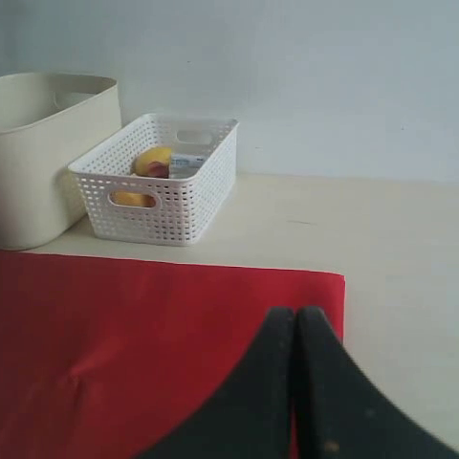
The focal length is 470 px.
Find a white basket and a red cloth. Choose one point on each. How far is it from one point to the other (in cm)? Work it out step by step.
White basket: pixel (188, 203), depth ≈ 51.7 cm
Red cloth: pixel (107, 349), depth ≈ 39.7 cm
Gap across the image ≈ 13.1 cm
Depth gap = 51.7 - 39.7 = 12.0 cm
Total distance = √(gap across the image² + depth gap²) = √(13.1² + 12.0²) = 17.8 cm
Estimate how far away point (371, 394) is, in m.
0.08
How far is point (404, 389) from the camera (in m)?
0.37
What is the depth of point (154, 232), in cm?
54.1
